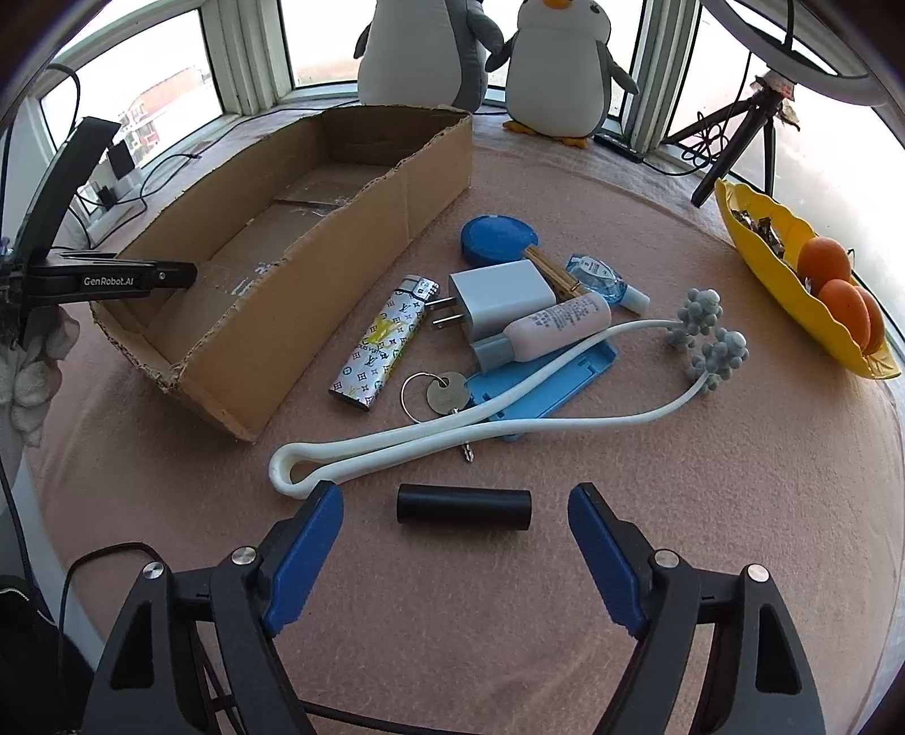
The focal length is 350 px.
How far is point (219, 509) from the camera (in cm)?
13.4
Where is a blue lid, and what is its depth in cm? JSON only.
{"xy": [498, 240], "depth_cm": 19.7}
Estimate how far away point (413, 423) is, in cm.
15.7
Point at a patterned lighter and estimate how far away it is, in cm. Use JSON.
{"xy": [384, 345], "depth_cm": 16.4}
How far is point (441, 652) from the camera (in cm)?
11.1
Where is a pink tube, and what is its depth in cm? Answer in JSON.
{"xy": [554, 328], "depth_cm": 15.2}
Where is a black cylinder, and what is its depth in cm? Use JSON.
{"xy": [464, 507], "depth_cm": 12.8}
